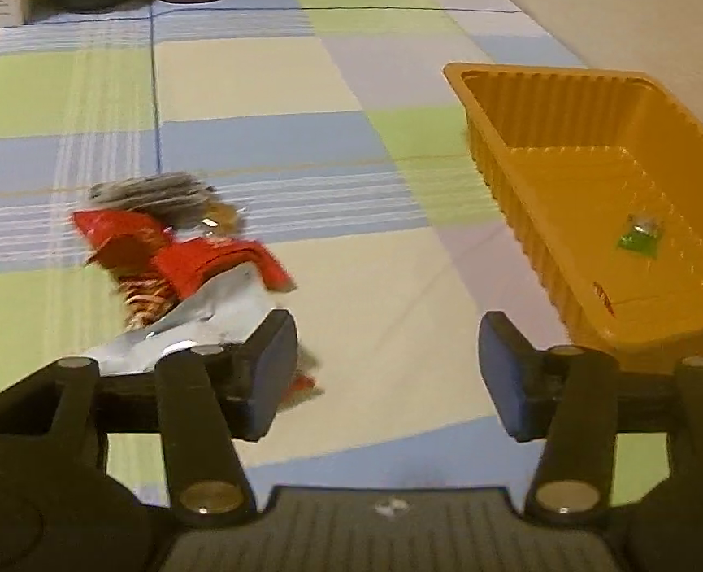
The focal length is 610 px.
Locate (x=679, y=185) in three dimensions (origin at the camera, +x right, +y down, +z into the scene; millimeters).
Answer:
(269, -74, 442)

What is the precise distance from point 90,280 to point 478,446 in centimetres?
23.8

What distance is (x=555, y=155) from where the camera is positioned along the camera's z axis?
48.3 centimetres

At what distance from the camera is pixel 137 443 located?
27.7cm

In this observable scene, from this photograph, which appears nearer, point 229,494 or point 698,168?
point 229,494

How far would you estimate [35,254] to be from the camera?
0.35 meters

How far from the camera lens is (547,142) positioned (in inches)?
19.03

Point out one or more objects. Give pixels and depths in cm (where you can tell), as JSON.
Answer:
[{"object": "orange tray", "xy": [691, 312]}, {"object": "checked tablecloth", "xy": [24, 117], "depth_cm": 44.1}, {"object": "small green sweet", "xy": [640, 233], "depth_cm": 40.0}]

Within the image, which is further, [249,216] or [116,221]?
[249,216]

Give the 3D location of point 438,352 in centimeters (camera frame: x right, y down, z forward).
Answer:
(4.8, 3.8, 33.6)

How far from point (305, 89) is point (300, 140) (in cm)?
8.0

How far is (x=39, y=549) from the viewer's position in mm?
54

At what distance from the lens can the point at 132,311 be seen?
320mm

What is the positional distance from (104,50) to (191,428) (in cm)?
55.4

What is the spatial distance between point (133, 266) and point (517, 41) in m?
0.51

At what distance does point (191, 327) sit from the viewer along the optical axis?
301 mm

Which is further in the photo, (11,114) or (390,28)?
(390,28)

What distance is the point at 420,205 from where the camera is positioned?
42.1 cm
